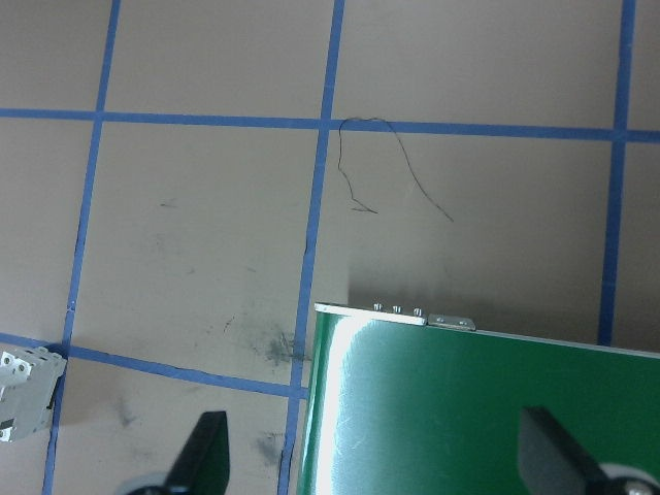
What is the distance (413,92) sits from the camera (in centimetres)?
41.8

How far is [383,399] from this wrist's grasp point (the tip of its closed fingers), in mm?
183

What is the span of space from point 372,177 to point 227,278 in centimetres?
16.3

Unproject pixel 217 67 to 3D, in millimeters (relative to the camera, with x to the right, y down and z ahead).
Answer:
(-114, -174, 464)

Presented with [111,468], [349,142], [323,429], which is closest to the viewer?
[323,429]

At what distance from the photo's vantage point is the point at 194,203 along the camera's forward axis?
0.458 m

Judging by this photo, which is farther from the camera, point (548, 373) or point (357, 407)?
point (357, 407)

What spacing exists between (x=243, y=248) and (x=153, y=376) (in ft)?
0.497

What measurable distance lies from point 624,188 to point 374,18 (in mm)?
257

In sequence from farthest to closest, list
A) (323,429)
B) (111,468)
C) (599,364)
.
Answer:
(111,468) > (323,429) > (599,364)

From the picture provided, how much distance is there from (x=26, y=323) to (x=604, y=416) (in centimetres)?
52.6

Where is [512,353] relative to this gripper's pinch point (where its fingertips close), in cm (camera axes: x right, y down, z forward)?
(10.7, 1.3, 15.8)

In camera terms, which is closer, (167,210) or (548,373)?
(548,373)

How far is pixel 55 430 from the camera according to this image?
473 millimetres

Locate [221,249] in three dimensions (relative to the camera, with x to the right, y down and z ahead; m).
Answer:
(-0.106, 0.002, 0.448)

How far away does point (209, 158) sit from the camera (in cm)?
45.8

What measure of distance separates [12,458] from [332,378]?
1.225 ft

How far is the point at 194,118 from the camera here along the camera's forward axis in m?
0.465

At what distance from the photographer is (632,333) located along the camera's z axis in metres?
0.364

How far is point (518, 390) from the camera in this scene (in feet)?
1.037

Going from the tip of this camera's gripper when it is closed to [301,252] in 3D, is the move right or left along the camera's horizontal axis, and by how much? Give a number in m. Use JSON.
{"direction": "left", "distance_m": 0.041}

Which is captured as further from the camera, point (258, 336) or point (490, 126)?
point (258, 336)

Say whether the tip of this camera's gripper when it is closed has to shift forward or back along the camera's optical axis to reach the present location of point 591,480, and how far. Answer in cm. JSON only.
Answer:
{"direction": "back", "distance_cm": 5.1}

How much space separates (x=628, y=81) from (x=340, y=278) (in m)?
0.282

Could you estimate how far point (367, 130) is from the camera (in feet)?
1.393

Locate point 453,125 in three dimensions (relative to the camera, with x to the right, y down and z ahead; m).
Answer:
(0.101, -0.104, 0.408)

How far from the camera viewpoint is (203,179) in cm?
45.8
